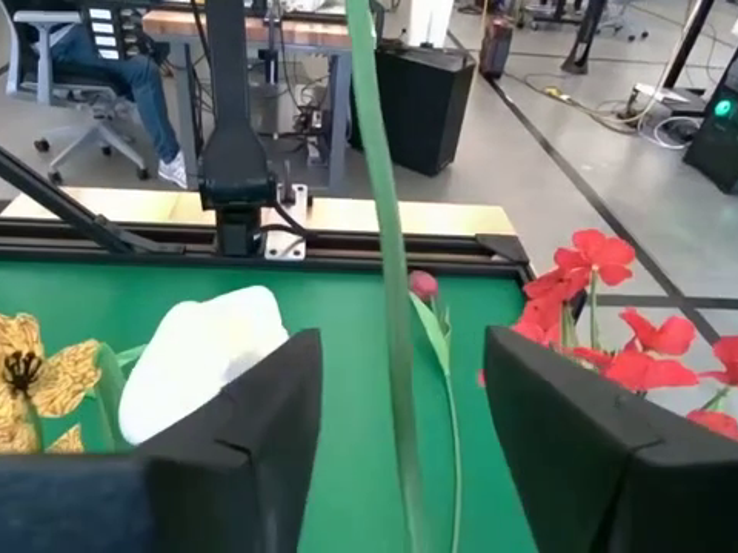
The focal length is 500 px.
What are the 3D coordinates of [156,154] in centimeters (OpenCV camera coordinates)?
(-105.0, -60.3, 240.9)

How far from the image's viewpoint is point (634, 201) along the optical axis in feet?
8.791

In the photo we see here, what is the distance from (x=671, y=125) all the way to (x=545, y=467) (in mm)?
3972

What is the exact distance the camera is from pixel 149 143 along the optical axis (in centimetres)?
244.9

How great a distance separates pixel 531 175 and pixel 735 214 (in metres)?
1.061

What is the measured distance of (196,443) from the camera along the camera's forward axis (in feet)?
0.199

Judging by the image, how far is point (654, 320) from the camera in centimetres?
194.1

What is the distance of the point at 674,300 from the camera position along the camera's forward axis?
6.725 feet

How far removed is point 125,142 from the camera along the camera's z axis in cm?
236.7

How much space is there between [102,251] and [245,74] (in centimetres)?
28.8

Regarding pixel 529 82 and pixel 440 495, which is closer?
pixel 440 495

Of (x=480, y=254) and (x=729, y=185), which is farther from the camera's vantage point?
(x=729, y=185)

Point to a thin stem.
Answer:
(375, 185)

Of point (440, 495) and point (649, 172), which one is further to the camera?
point (649, 172)

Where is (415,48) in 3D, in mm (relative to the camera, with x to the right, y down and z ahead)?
(238, -1165, 2538)

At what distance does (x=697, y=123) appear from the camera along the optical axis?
3.267 m

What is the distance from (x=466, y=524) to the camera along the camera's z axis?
408 millimetres

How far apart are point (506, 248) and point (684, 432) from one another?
64.8 centimetres
